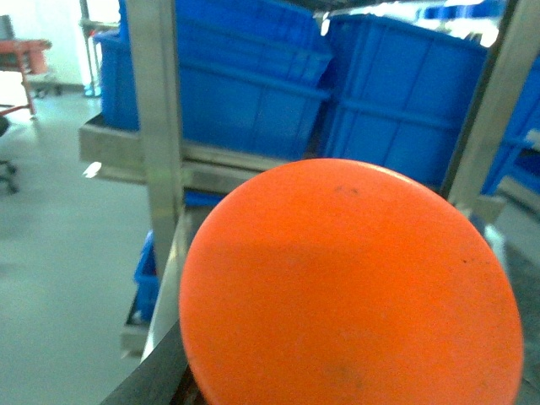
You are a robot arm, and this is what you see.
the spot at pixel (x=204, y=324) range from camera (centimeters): 6.5
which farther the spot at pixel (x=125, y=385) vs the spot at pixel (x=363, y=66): spot at pixel (x=363, y=66)
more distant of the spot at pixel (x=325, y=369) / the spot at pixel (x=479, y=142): spot at pixel (x=479, y=142)
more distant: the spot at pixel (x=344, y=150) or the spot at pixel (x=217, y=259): spot at pixel (x=344, y=150)
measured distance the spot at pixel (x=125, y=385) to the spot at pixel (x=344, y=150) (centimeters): 72.7
